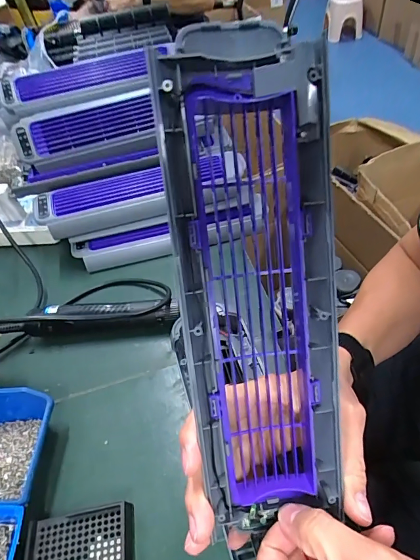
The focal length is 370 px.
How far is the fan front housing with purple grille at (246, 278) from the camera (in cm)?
21.5
